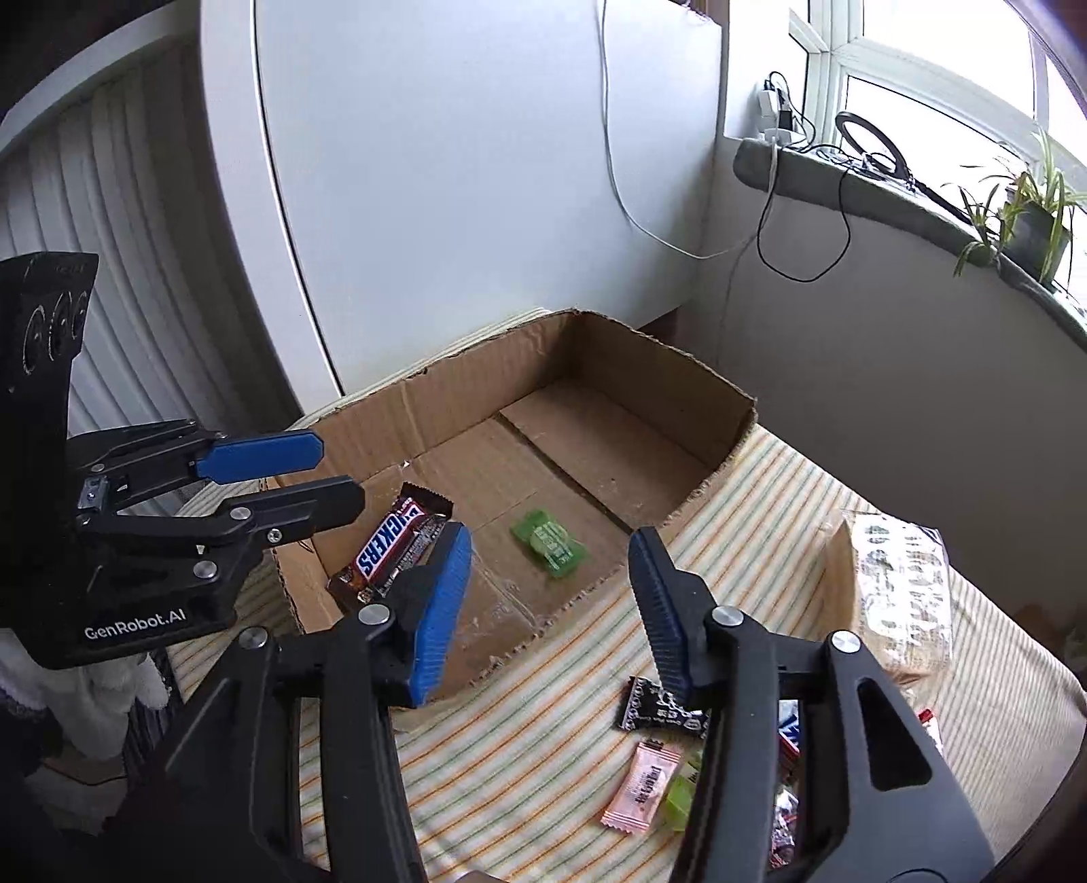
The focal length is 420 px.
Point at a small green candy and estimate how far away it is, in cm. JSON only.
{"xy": [551, 544], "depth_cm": 23.1}
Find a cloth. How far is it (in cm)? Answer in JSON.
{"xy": [530, 748], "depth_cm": 15.5}
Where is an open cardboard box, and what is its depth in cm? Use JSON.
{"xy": [714, 408], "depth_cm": 25.4}
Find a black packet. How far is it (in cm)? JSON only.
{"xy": [656, 707], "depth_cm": 16.3}
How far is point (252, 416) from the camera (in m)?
0.410
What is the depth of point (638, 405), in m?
0.307
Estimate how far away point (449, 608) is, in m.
0.090
